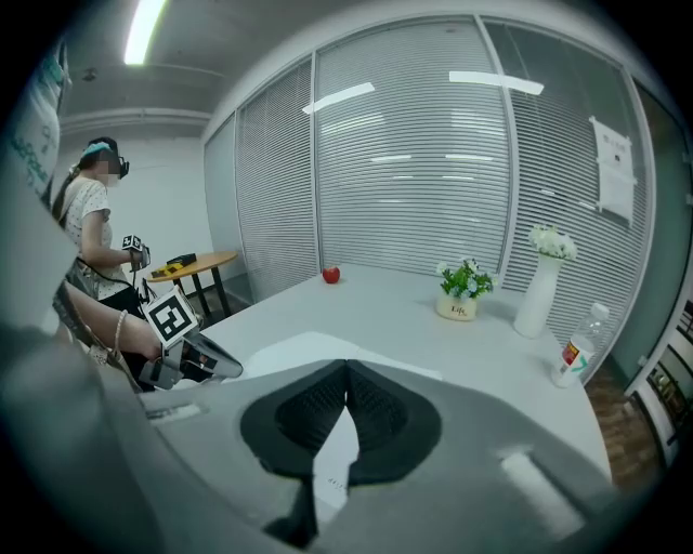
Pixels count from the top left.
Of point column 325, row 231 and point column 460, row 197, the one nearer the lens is point column 460, row 197.
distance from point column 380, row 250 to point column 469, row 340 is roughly 26.6 inches
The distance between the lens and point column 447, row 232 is 28.7 inches.
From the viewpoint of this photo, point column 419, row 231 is 31.3 inches away.
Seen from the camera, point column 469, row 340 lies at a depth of 14.0 inches.
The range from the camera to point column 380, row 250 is 36.8 inches.
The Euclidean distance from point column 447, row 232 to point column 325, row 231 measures 29.3 inches.
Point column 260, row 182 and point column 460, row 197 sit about 59.5 inches from each other.
